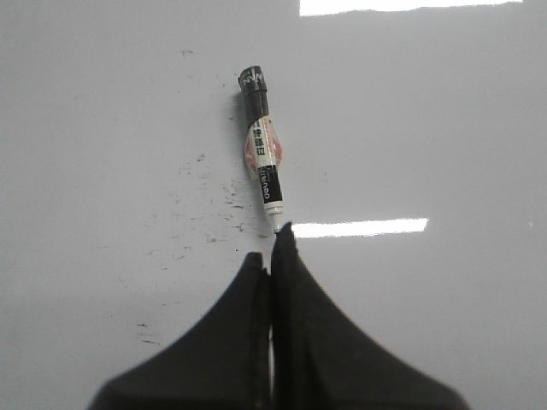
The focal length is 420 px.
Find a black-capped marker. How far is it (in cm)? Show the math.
Position in the image: (262, 149)
Edge pixels: (255, 66), (269, 220)
Apparent size = √((269 − 255)² + (220 − 66)²) = 155 px
Physical size ≈ 12.0 cm
Distance from the camera = focal length × physical size / apparent size = 420 × 12.0 / 155 = 32.5 cm
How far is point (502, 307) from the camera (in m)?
0.326
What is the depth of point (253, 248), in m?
0.329
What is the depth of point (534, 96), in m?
0.356
